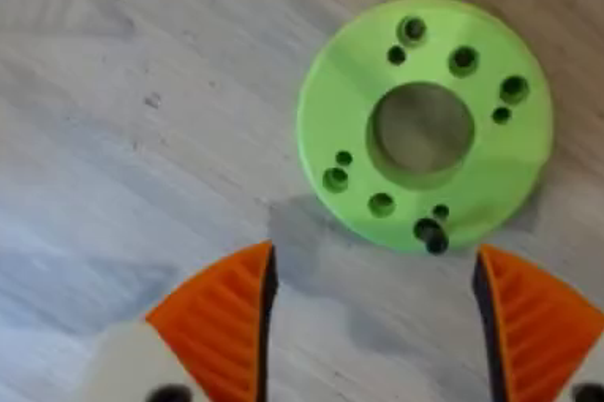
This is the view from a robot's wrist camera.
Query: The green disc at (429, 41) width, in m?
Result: 0.087 meters
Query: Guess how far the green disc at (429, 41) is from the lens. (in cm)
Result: 18.7 centimeters
